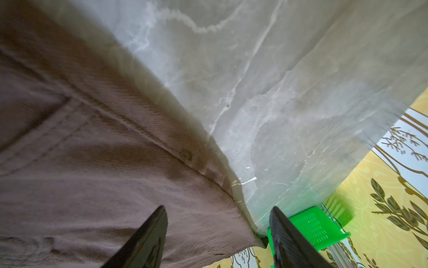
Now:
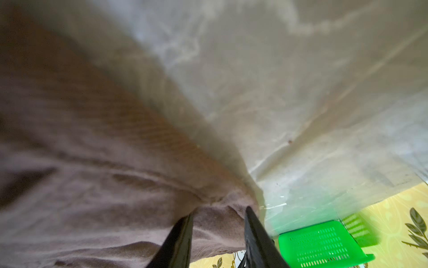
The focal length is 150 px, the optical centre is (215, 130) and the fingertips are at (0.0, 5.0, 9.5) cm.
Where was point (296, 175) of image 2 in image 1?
[248, 140]
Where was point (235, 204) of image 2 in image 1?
[208, 170]
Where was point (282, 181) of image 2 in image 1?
[240, 148]
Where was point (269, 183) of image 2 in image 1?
[230, 150]
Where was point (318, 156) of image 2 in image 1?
[257, 120]
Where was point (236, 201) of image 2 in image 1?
[207, 166]
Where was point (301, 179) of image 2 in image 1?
[255, 146]
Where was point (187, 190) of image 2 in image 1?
[156, 144]
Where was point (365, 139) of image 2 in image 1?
[284, 104]
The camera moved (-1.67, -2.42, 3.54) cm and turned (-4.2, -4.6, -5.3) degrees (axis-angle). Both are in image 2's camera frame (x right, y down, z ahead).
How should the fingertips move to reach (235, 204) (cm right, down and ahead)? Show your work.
In image 1: (208, 170)
Lens distortion: small
Without the rotation = (208, 170) rotated by (4.2, 4.6, 5.3) degrees = (217, 158)
Shift in y = 158 - 204 = -46 px
Pixels from centre = 158 - 130 = 28 px
Depth = (focal length * move down - pixels from centre * move ahead) / shift = (150 * (-2.42) - 28 * 3.54) / (-46) = (-363 - 99.12) / (-46) = -462.12 / (-46) = 10.0 cm
Right of the camera ≈ 1.4 cm
Down from the camera ≈ 4.7 cm
Offset = (right, down, depth) - fingertips = (1.4, 4.7, 10.0) - (0.0, 5.0, 9.5) = (1.4, -0.3, 0.5) cm
If I closed now, would that point be between the fingertips? maybe
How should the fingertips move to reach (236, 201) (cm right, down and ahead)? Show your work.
In image 1: (207, 166)
Lens distortion: small
Without the rotation = (207, 166) rotated by (4.2, 4.6, 5.3) degrees = (216, 154)
Shift in y = 154 - 201 = -47 px
Pixels from centre = 154 - 130 = 24 px
Depth = (focal length * move down - pixels from centre * move ahead) / shift = (150 * (-2.42) - 24 * 3.54) / (-47) = (-363 - 84.96) / (-47) = -447.96 / (-47) = 9.5 cm
Right of the camera ≈ 1.4 cm
Down from the camera ≈ 4.2 cm
Offset = (right, down, depth) - fingertips = (1.4, 4.2, 9.5) - (0.0, 5.0, 9.5) = (1.4, -0.8, 0.0) cm
If I closed now, would that point be between the fingertips? yes
